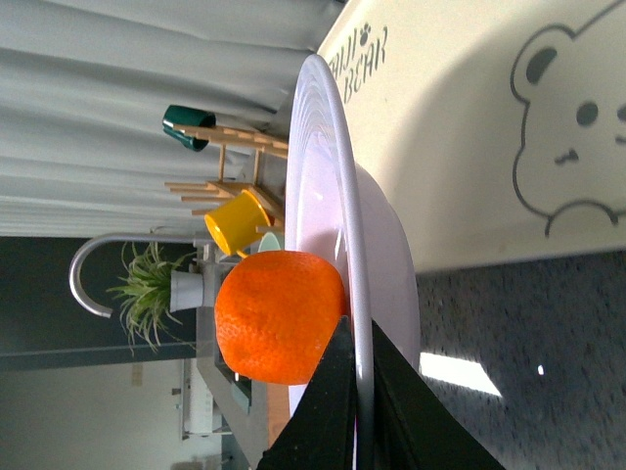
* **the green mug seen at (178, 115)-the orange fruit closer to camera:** the orange fruit
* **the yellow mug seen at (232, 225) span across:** 0.081 m
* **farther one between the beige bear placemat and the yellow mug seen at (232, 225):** the yellow mug
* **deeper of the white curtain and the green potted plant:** the green potted plant
